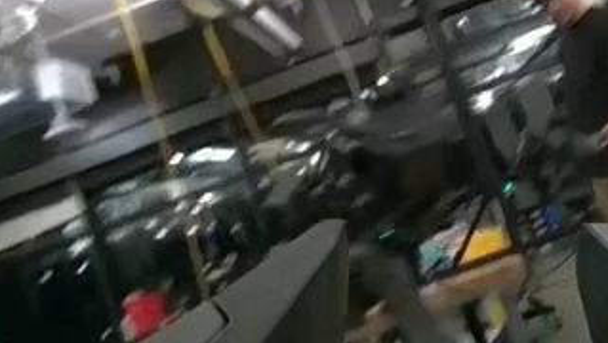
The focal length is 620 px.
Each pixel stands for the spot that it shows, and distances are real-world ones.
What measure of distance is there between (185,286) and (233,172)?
0.99 metres

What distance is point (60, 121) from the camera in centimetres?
542.4

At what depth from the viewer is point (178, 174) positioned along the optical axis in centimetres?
542.6

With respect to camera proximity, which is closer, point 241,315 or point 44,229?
point 241,315

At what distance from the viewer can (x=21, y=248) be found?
18.419 feet

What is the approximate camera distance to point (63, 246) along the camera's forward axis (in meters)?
5.55

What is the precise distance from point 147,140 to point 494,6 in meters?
3.15

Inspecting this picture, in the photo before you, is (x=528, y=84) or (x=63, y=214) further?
(x=63, y=214)

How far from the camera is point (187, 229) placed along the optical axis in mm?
5374

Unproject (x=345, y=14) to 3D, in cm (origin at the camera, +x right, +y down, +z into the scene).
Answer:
(36.9, -135.0, 527.3)

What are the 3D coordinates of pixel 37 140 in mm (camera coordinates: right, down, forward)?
(-2213, -277, 5676)

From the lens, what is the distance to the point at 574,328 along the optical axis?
11.135 feet

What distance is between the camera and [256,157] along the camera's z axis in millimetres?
5327

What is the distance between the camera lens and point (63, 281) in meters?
5.53

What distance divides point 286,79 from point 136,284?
2.10 m

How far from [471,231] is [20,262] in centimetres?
450.9

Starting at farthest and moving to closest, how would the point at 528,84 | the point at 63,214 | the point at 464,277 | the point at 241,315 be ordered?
the point at 63,214 → the point at 528,84 → the point at 464,277 → the point at 241,315

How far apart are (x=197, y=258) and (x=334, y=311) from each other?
5348 mm

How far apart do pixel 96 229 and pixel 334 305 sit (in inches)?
224.02

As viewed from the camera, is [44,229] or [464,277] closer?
[464,277]

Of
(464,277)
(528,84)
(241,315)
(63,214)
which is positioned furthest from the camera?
(63,214)

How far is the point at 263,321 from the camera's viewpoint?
0.07 meters

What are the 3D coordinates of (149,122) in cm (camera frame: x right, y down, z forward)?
(-127.0, -41.8, 551.3)
